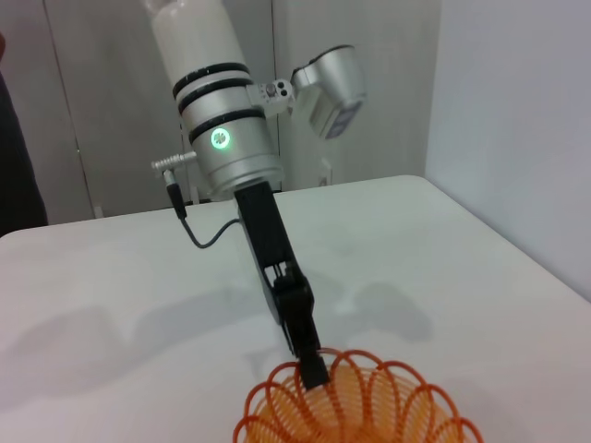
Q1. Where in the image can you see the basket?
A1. (360,406)

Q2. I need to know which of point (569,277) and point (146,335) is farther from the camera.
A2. Of the two, point (569,277) and point (146,335), the farther is point (569,277).

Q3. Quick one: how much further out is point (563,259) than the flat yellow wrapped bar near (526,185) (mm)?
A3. This photo doesn't show any flat yellow wrapped bar.

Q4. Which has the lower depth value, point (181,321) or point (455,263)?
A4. Comparing point (181,321) with point (455,263), the nearer to the camera is point (181,321).

